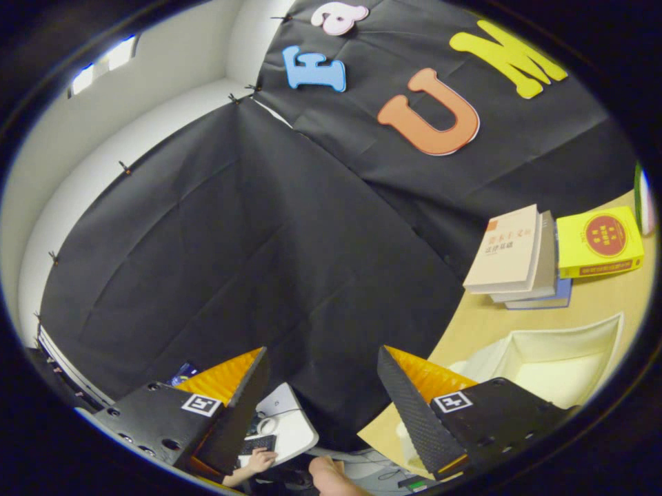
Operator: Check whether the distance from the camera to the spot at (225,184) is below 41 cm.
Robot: No.
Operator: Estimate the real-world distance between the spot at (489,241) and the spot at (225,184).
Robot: 96.5 cm.
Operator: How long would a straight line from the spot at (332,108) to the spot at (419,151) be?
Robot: 46.6 cm.
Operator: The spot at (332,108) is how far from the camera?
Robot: 81.7 cm.
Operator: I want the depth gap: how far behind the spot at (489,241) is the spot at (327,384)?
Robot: 27.6 cm.
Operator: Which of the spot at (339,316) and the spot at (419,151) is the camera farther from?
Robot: The spot at (339,316).
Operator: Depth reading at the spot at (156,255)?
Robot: 64.0 cm.
